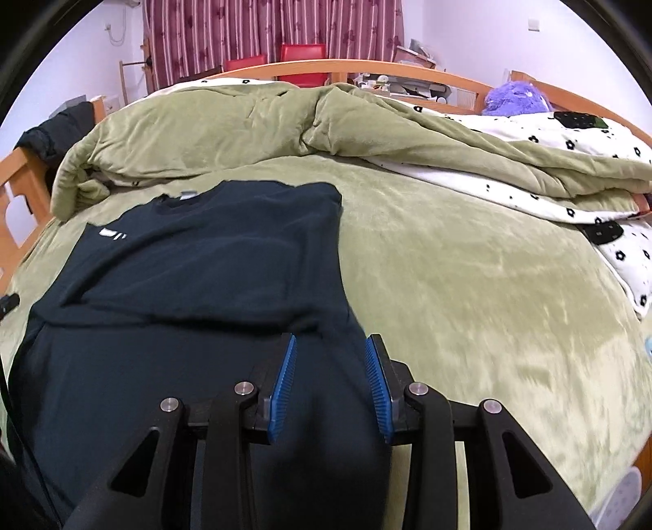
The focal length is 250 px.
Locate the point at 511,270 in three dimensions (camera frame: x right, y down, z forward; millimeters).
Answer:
(240, -10, 273)

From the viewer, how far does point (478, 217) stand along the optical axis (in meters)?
0.358

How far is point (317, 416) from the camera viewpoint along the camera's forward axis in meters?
0.163

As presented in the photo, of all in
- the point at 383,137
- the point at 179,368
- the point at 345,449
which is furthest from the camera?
the point at 383,137

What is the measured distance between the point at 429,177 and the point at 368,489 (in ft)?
1.621

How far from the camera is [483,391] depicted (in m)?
0.172

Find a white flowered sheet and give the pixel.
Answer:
(571, 135)

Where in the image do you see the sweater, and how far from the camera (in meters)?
[204,265], 0.249 meters

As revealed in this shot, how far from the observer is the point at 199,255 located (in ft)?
0.872

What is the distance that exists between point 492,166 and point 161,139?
789 millimetres

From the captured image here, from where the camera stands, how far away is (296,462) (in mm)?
139

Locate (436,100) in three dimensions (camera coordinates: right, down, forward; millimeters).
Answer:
(813, -1373, 1463)

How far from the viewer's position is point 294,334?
21.3 centimetres

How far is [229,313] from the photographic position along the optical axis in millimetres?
205

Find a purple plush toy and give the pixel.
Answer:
(518, 98)

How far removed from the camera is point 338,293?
0.793 ft

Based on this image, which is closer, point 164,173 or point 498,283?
point 498,283

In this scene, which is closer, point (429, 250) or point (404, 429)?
point (404, 429)

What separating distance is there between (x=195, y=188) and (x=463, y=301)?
522mm

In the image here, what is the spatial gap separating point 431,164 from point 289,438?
0.488 meters
